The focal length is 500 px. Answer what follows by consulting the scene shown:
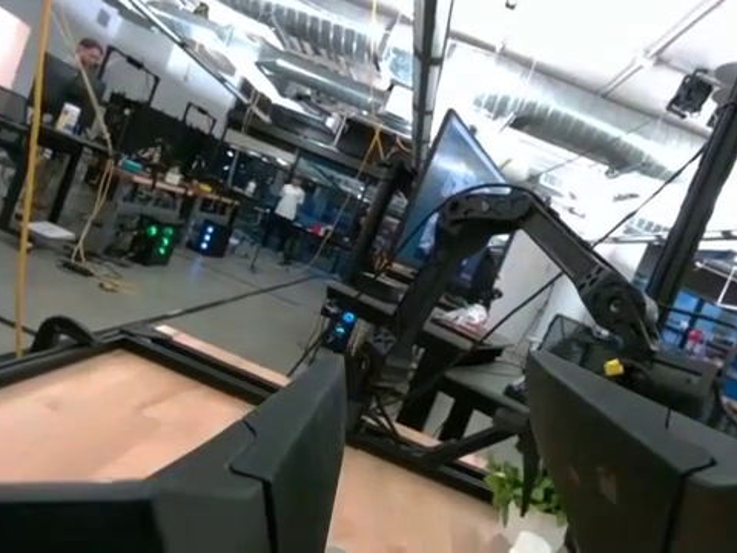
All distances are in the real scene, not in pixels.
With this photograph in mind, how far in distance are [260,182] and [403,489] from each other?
5.256 meters

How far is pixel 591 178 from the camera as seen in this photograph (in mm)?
4893

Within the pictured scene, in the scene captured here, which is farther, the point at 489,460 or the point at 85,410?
the point at 489,460

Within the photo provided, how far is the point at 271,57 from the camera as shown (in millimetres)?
5422

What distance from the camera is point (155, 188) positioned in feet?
15.279

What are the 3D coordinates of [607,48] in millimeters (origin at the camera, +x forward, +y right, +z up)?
(3571, 1753, 1673)

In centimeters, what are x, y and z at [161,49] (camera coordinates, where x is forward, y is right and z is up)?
(515.5, -210.9, 231.9)

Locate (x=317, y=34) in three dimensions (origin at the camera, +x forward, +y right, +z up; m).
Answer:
(4.687, -0.478, 2.270)

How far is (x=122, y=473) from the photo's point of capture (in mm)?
491

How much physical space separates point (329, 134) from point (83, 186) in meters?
2.514

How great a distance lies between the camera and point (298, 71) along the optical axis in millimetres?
5405

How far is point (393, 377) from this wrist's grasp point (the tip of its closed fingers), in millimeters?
662

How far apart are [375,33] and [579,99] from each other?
72.67 inches

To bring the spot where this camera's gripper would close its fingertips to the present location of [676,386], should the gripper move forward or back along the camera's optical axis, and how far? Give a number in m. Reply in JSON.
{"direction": "forward", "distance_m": 0.359}

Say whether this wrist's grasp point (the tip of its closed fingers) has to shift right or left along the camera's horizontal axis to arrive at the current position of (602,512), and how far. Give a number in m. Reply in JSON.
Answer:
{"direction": "right", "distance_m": 0.022}

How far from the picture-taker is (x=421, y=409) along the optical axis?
125.9 cm

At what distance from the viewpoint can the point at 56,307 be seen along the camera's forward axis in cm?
310.0

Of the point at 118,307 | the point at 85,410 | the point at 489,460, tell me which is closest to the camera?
the point at 85,410

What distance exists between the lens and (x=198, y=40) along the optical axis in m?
5.240

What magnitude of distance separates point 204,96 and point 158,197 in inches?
52.32

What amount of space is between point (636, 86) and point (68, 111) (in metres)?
4.445

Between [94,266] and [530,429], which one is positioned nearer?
[530,429]

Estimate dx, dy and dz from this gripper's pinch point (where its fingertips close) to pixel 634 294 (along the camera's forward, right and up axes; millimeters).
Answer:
(410, 271, 1)

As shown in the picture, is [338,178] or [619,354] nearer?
[619,354]

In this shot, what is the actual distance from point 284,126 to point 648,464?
5.882 metres

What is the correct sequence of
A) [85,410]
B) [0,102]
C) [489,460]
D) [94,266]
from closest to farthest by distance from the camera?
[85,410] → [489,460] → [94,266] → [0,102]

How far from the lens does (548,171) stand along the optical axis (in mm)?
4827
